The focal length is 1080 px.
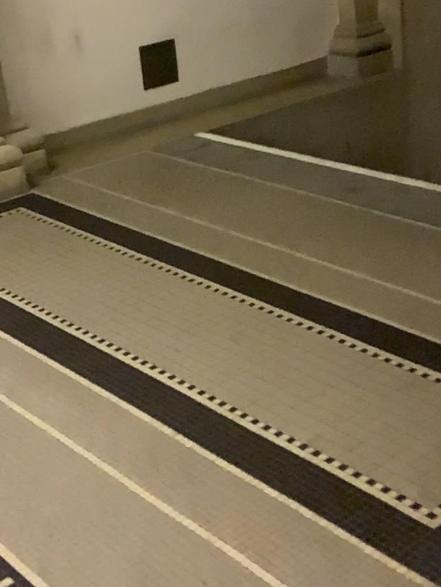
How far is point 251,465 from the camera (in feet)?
7.69

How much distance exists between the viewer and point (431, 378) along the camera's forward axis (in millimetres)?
2604

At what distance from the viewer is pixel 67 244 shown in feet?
12.0

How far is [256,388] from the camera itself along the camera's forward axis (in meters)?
2.64

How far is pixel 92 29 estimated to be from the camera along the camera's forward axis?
472 cm

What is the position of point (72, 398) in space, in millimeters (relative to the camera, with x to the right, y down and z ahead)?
(-365, 257, 2695)

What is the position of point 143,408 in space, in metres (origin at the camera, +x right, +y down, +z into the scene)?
(-0.18, 0.27, 2.61)

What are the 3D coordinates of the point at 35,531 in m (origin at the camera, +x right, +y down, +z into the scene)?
(-0.37, 0.47, 2.20)

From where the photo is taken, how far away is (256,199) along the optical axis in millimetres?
3927

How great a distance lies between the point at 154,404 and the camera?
2.63 metres

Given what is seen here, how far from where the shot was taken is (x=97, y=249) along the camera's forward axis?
3.60 m

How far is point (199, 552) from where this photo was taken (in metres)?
2.09
